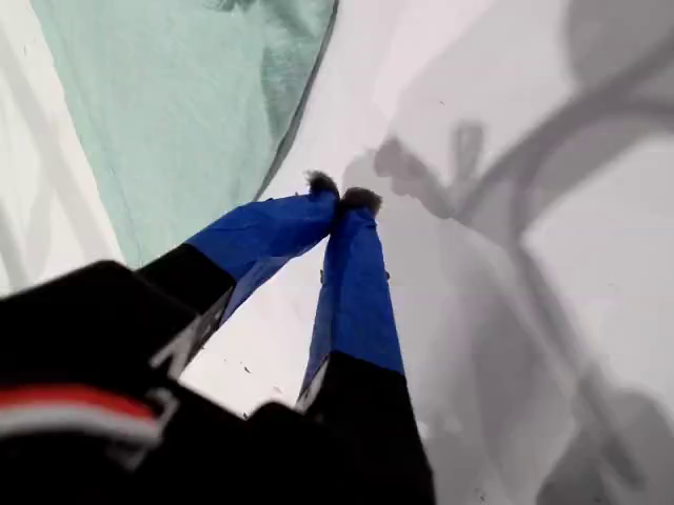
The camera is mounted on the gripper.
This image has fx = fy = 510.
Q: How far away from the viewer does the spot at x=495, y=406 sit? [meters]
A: The depth is 0.187 meters.
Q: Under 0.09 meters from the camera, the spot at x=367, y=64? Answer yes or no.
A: No.
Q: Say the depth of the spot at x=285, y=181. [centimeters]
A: That's 23.8 centimeters.
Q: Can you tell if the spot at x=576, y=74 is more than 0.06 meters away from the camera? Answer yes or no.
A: Yes.
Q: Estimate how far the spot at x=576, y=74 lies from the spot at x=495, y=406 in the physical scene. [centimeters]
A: Estimated: 11.4 centimeters.
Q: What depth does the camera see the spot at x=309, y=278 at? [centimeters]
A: Estimated at 24.2 centimeters.
